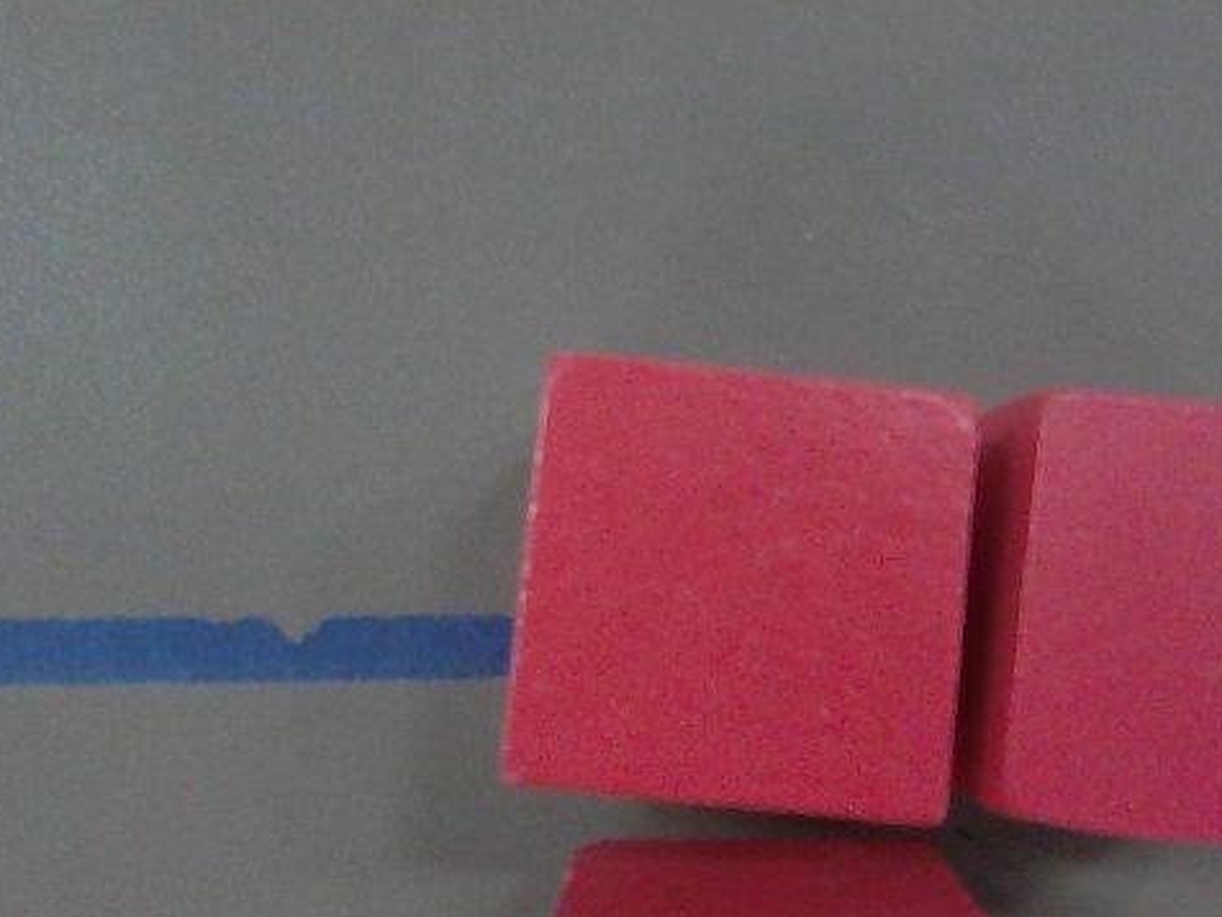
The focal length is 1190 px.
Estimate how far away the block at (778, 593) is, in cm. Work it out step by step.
True size ≈ 5.0 cm
Endpoints: (525, 566), (961, 613)
Apparent size = sqrt((961 - 525)^2 + (613 - 566)^2) = 439 px
Distance = focal length * true size / apparent size = 1190 * 5.0 / 439 = 13.6 cm
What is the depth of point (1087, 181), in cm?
19.2
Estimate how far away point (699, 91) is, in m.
0.190
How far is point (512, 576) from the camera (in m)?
0.184
